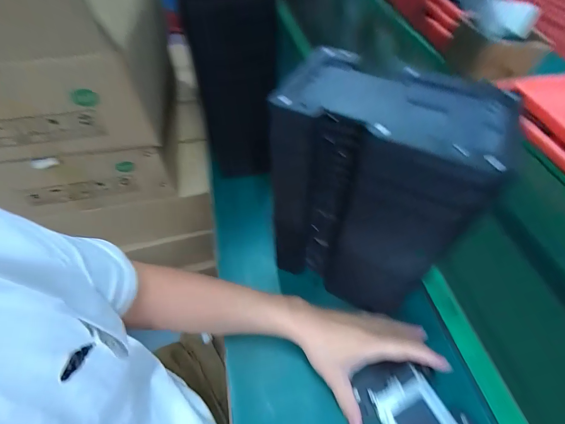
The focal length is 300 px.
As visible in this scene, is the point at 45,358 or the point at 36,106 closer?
the point at 45,358

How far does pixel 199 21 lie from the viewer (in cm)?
34.4

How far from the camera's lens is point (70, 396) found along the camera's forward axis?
0.207 meters

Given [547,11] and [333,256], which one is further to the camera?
[547,11]

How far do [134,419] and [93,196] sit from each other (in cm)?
40.4

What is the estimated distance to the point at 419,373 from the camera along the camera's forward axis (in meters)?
0.377

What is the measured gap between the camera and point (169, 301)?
39.5 centimetres

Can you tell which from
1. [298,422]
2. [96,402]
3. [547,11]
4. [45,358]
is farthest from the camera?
[547,11]

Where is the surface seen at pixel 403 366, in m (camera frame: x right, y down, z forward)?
(0.154, 0.196, 0.381)

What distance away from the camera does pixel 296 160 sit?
30.0 centimetres

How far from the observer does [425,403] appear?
358mm

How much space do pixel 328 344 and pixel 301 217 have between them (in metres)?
0.159

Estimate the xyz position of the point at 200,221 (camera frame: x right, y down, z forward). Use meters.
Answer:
(-0.193, 0.022, 0.705)

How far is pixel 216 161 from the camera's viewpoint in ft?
1.814

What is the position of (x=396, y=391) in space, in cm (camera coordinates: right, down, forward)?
(13.9, 21.9, 36.6)

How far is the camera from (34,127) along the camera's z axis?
406mm

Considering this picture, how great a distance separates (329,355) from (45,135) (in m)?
0.484

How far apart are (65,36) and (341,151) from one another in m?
0.362

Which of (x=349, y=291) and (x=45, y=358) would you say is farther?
(x=349, y=291)

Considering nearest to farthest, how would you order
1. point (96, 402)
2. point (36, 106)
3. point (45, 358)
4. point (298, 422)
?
point (45, 358)
point (96, 402)
point (298, 422)
point (36, 106)

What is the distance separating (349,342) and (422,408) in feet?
0.373

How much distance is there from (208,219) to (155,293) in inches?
12.52

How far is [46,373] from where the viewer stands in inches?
7.81
